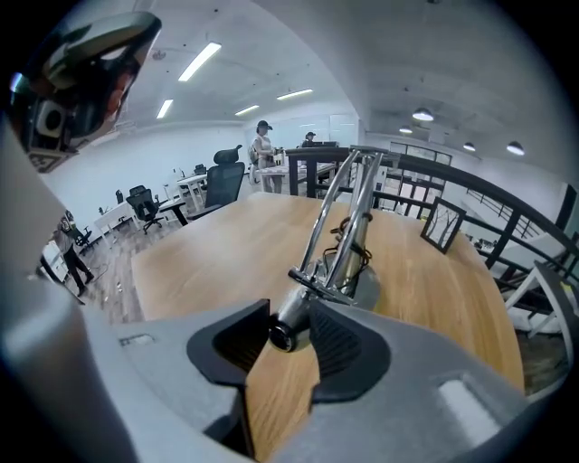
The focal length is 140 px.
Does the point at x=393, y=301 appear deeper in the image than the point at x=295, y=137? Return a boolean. false
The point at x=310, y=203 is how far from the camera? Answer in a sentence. The depth is 665 mm.
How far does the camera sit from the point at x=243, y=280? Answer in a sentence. The depth is 289 mm.
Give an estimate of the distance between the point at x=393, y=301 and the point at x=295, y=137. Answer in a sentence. They're about 5608 mm apart.
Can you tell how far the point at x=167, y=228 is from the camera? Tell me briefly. Depth: 2421 mm.
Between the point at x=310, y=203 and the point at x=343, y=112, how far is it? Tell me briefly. Around 4957 mm, point to point.
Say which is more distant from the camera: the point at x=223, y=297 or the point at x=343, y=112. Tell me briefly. Farther: the point at x=343, y=112
